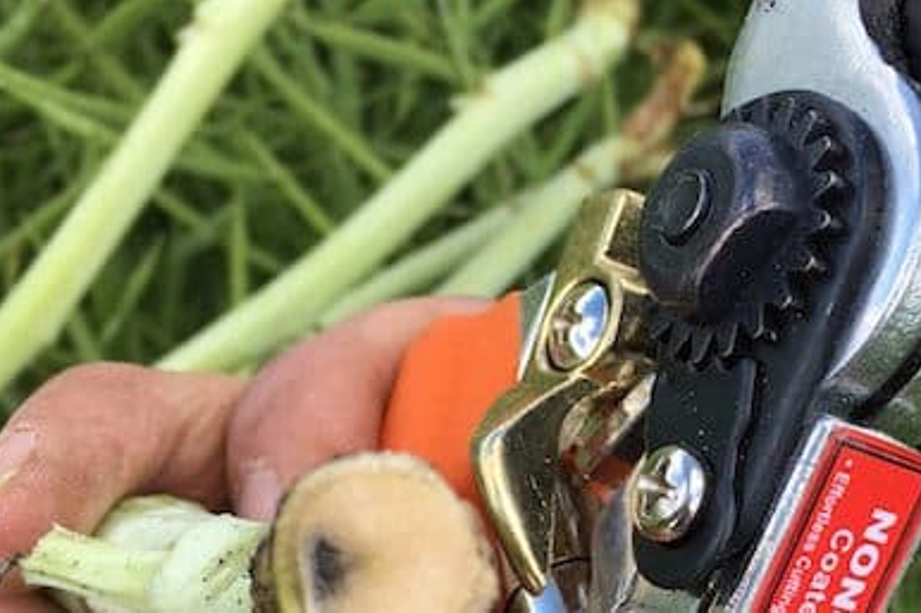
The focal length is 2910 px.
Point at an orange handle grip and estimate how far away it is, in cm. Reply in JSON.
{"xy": [452, 389], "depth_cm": 34.4}
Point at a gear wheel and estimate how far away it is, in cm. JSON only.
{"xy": [740, 227], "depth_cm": 28.6}
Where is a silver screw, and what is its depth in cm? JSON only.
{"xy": [666, 494], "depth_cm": 29.1}
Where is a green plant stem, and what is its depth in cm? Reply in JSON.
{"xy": [425, 180], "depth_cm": 43.4}
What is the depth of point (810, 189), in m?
0.29
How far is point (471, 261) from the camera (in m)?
0.46
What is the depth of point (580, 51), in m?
0.45
